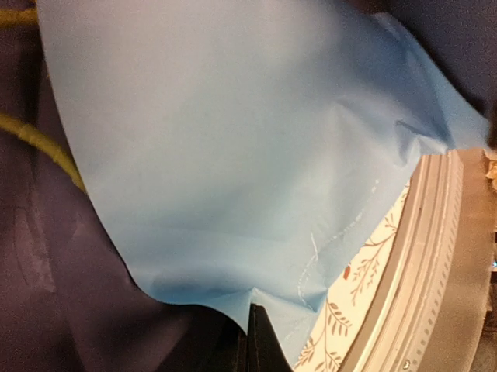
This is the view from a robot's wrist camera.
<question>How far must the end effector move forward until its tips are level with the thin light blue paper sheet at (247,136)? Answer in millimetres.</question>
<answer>33</answer>
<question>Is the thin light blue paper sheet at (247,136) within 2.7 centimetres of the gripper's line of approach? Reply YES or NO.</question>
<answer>NO</answer>
